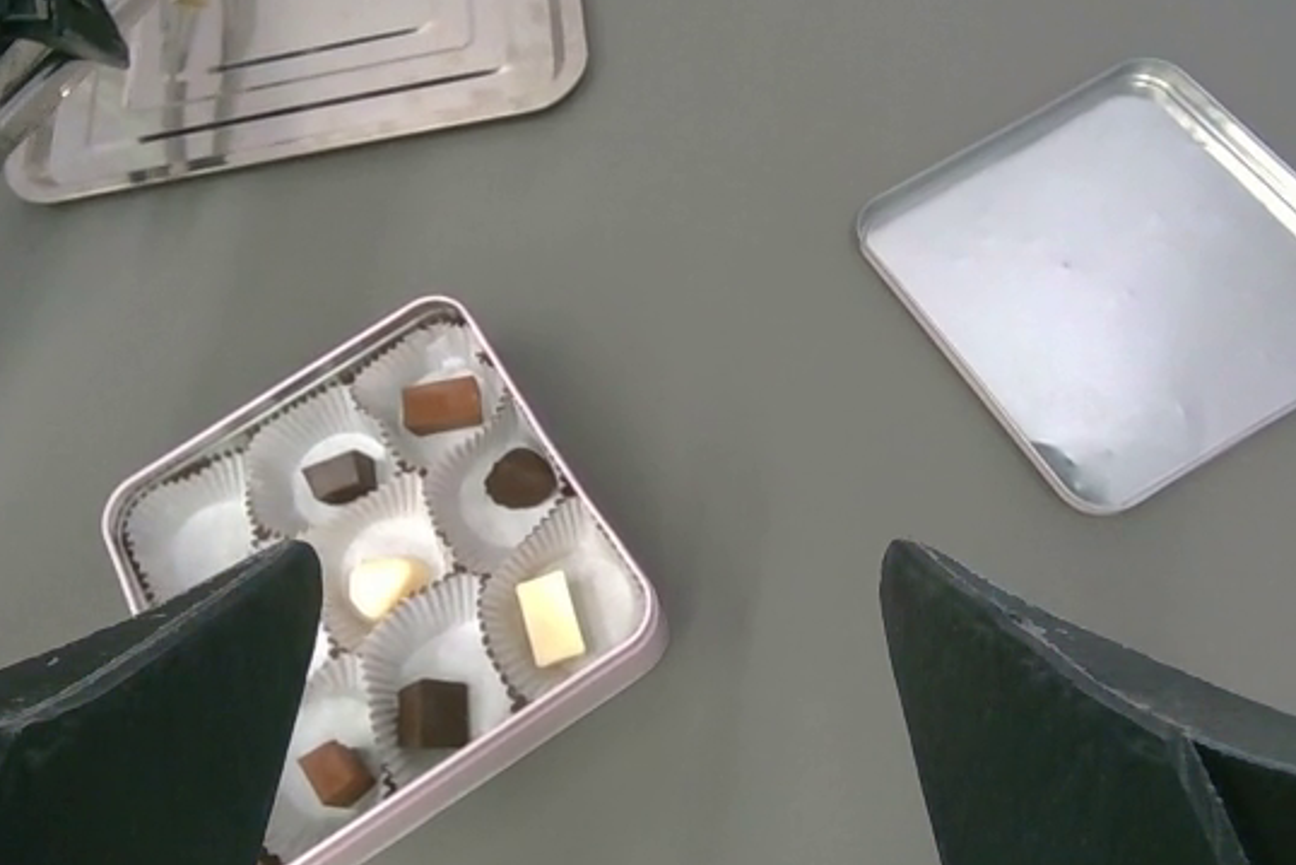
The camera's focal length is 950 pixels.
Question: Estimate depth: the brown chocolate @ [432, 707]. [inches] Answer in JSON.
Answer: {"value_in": 14.9}

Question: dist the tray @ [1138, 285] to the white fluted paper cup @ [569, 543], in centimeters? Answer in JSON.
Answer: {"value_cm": 28.8}

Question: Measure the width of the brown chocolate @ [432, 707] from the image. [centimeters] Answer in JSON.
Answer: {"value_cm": 2.8}

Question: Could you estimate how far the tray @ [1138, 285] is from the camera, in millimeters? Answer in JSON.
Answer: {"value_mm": 435}

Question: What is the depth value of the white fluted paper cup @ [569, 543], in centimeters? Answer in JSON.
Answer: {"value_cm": 40.3}

